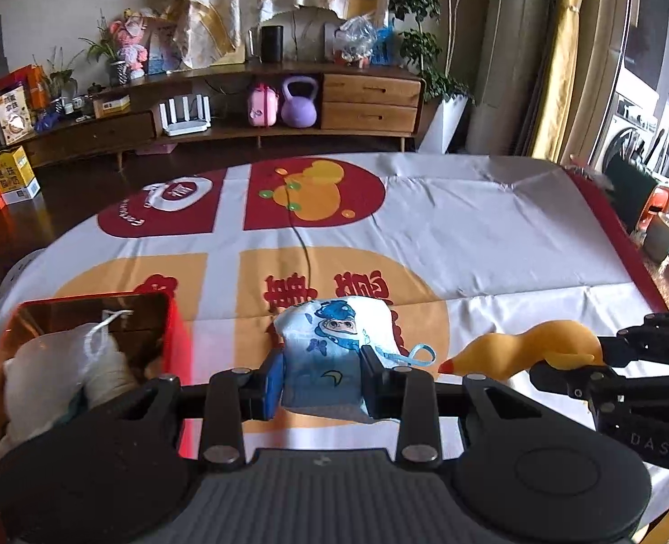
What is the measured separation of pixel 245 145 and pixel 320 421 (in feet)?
5.787

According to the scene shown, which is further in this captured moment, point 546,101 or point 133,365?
point 546,101

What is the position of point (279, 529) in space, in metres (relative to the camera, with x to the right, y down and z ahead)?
(-0.008, 0.039, 0.040)

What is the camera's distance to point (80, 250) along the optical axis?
1.220 feet

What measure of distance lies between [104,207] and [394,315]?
152.1cm

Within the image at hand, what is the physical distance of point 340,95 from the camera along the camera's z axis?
1492 millimetres

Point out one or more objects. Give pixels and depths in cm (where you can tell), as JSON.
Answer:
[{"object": "chicken", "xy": [528, 348], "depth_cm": 16.1}, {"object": "wooden sideboard", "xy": [279, 103], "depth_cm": 155.0}, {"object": "red box", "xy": [175, 334], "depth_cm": 23.7}, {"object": "thin dark cord", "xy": [300, 239]}]

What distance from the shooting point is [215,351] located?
0.289m

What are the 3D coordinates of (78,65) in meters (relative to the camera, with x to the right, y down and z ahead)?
(-1.481, -1.218, 1.269)

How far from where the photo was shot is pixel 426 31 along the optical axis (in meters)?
1.447

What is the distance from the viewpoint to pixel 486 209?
51.4cm

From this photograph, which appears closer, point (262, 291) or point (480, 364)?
point (480, 364)

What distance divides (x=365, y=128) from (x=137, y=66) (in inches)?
51.22

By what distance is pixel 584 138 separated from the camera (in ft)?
4.534

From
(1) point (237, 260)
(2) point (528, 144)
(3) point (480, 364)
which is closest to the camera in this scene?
(3) point (480, 364)

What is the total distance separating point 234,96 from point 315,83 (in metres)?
0.510

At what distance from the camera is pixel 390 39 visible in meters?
1.540

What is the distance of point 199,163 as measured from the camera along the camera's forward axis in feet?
5.201
